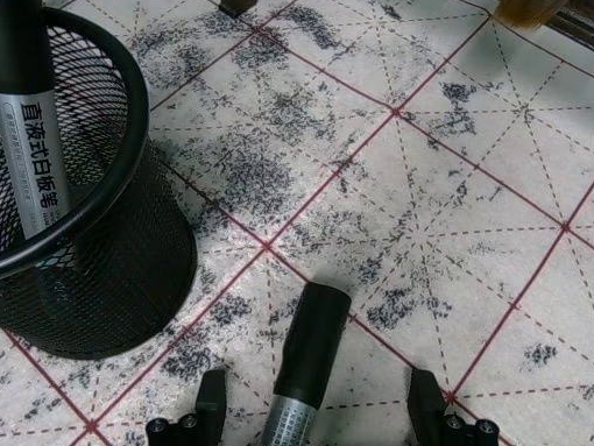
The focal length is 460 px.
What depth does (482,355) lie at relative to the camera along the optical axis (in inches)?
7.34

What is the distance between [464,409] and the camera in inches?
6.97

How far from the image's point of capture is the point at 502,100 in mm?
248

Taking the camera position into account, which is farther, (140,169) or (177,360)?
(177,360)

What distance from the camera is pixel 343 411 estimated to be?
176 mm

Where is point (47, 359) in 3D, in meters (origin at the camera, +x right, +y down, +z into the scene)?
(-0.100, 0.055, 0.181)

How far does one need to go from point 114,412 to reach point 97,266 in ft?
0.251

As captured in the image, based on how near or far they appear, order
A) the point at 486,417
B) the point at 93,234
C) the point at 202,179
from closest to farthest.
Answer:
the point at 93,234
the point at 486,417
the point at 202,179

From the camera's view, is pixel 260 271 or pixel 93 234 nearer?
pixel 93 234

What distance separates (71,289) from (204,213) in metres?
0.091

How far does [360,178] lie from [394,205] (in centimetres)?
2.1

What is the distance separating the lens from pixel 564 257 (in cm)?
20.7

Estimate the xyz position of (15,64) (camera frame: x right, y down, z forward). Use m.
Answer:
(-0.078, -0.044, 0.127)

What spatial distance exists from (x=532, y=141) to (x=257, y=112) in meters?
0.143

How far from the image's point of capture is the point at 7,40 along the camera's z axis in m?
0.123

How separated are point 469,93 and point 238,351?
0.595ft

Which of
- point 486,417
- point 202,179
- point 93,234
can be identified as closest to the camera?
point 93,234

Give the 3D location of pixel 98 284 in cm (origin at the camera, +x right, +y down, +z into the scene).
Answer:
(-5.9, 1.8, 13.5)

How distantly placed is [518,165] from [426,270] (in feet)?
0.255

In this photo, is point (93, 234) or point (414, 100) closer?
point (93, 234)

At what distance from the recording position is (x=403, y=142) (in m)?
0.234

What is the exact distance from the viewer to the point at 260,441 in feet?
0.528

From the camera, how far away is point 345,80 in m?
0.252
